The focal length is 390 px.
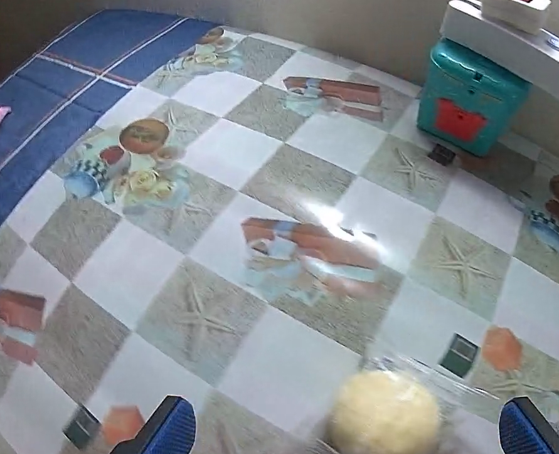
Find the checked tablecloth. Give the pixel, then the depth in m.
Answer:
[284,214], 0.277 m

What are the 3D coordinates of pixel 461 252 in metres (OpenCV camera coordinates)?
(0.130, 0.016, 0.256)

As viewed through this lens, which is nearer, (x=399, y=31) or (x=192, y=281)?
(x=192, y=281)

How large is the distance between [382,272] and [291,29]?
30.5 centimetres

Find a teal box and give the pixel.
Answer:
[472,104]

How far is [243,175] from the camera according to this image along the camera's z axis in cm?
29.8

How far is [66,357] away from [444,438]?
0.818 feet

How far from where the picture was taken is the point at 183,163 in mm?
308

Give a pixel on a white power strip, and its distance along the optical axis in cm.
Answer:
[519, 44], 21.8 cm

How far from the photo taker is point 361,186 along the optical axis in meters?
0.29

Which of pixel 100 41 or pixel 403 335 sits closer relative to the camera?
pixel 403 335

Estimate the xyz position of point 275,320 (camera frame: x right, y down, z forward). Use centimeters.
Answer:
(-0.3, 5.7, 23.3)

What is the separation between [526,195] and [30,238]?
0.42 m

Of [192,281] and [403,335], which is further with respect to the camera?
[192,281]

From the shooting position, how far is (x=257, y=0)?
397 mm

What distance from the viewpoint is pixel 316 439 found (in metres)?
0.19

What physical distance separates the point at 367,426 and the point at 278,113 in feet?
0.88

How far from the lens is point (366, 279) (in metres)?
0.25

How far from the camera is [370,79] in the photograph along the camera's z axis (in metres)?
0.37

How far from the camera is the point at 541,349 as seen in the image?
0.21 metres

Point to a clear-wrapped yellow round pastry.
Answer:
(386,421)
